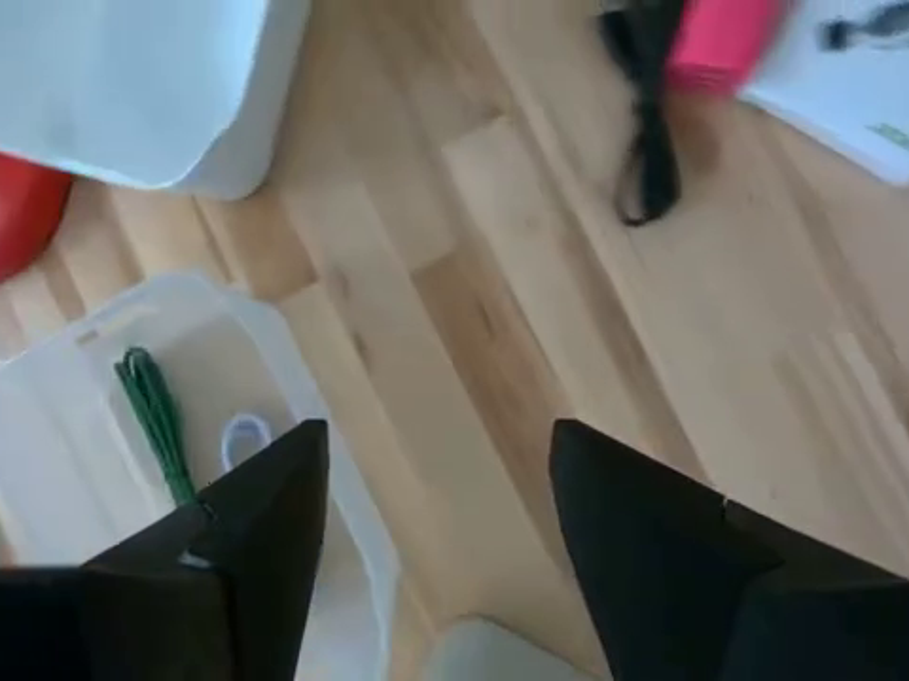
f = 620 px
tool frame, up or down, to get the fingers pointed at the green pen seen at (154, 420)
Go down.
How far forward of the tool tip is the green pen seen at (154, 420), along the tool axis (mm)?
Around 208 mm to go.
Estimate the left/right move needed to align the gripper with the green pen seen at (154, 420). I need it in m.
About 0.145 m to the left.
